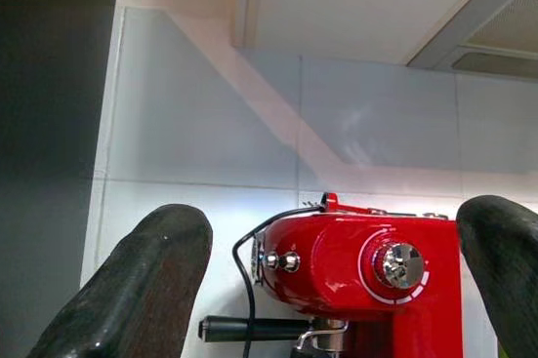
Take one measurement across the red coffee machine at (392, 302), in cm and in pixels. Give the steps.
True size: about 18.0 cm
Edges: (286, 302), (461, 302)
Size in pixels = 461 - 286 = 175 px
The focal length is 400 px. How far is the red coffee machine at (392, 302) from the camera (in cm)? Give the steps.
Depth = focal length * true size / size in pixels = 400 * 18.0 / 175 = 41.1 cm
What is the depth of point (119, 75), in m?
0.611
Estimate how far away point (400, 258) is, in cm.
38.6
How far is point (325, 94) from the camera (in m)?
0.686
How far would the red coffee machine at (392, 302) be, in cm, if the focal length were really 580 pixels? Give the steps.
Depth = focal length * true size / size in pixels = 580 * 18.0 / 175 = 59.7 cm
